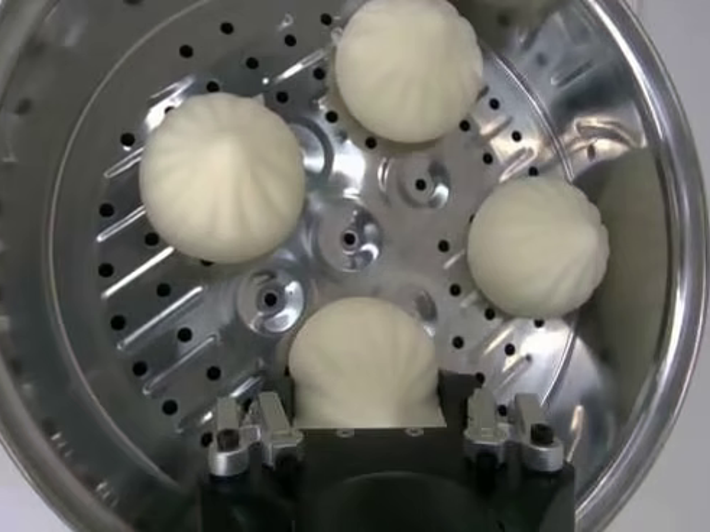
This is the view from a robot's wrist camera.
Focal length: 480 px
> quick check: point [67, 279] or point [263, 73] closer to cam?
Point [67, 279].
> Give me the range from the camera to point [18, 341].
16.8 cm.
> please estimate depth for point [80, 295]
21.2 cm.
